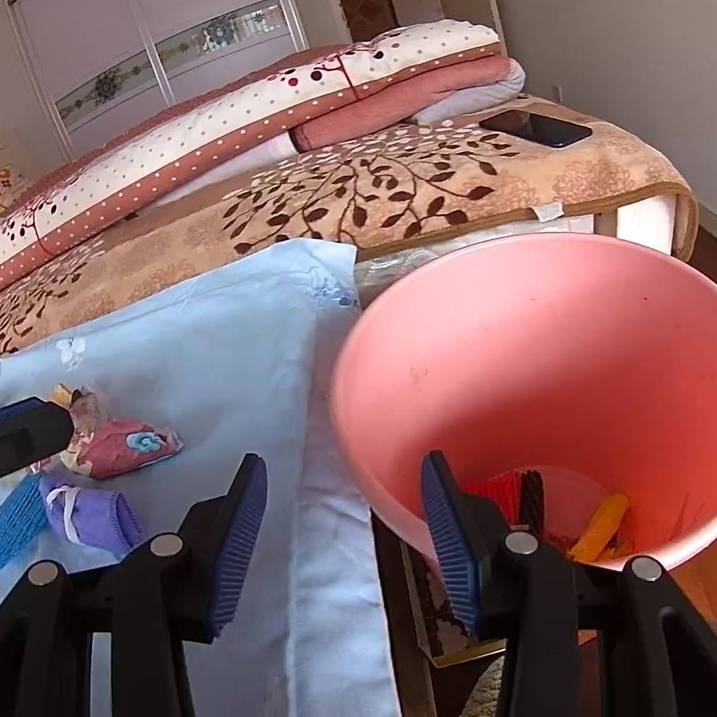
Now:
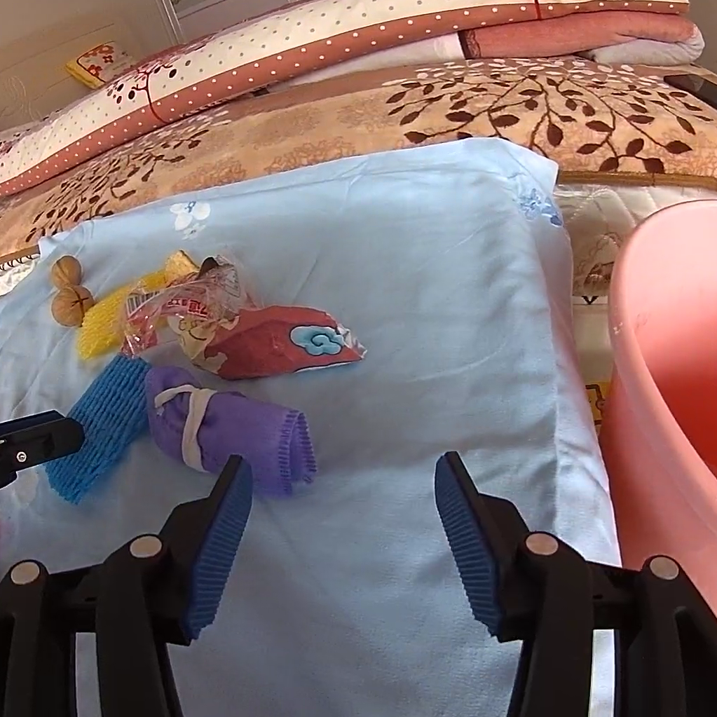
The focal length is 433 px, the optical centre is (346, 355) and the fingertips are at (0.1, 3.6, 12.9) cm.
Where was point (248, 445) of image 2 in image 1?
[100, 523]
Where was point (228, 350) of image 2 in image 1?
[91, 458]
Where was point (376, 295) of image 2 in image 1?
[195, 398]
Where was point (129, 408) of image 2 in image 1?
[34, 509]
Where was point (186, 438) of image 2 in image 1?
[66, 523]
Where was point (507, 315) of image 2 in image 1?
[279, 398]
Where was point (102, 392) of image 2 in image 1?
[18, 498]
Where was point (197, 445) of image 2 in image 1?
[73, 527]
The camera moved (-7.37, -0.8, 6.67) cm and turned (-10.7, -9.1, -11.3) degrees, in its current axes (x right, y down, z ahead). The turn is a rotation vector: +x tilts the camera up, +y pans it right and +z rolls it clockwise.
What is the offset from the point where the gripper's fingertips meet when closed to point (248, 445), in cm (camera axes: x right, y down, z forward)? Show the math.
Same point in image 1: (100, 523)
Lens distortion: too large to triangulate
Depth by eye ≈ 15.0 cm
Right of the camera = (x − centre x) × depth ÷ focal length = (248 − 346) × 15.0 ÷ 433 = -3.4 cm
Down from the camera = (y − centre y) × depth ÷ focal length = (445 − 355) × 15.0 ÷ 433 = 3.1 cm
From the fingertips = (right, down, depth) − fingertips = (-3.4, 3.1, 15.0) − (0.1, 3.6, 12.9) = (-3.5, -0.5, 2.1) cm
Between the fingers? no
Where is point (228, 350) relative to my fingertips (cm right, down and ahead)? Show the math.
Same point in image 1: (91, 458)
Lens distortion: too large to triangulate
Depth by eye ≈ 20.4 cm
Right of the camera = (x − centre x) × depth ÷ focal length = (228 − 346) × 20.4 ÷ 433 = -5.6 cm
Down from the camera = (y − centre y) × depth ÷ focal length = (350 − 355) × 20.4 ÷ 433 = -0.2 cm
From the fingertips = (right, down, depth) − fingertips = (-5.6, -0.2, 20.4) − (0.1, 3.6, 12.9) = (-5.7, -3.8, 7.5) cm
Between the fingers? no
